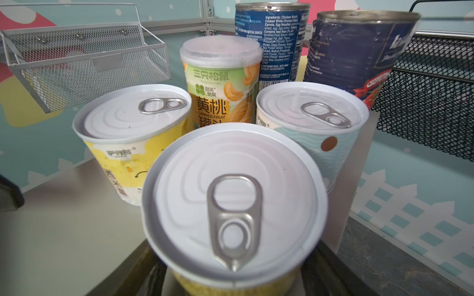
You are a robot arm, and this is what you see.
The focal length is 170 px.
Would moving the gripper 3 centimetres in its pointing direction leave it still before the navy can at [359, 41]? Yes.
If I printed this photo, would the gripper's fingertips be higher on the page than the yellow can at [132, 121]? No.
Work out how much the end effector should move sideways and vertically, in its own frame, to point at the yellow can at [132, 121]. Left: 6.4 centimetres and up: 5.0 centimetres.
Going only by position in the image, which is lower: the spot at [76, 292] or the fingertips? The spot at [76, 292].
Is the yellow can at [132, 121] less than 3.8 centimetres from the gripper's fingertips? No.
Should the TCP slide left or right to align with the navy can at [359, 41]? Right.
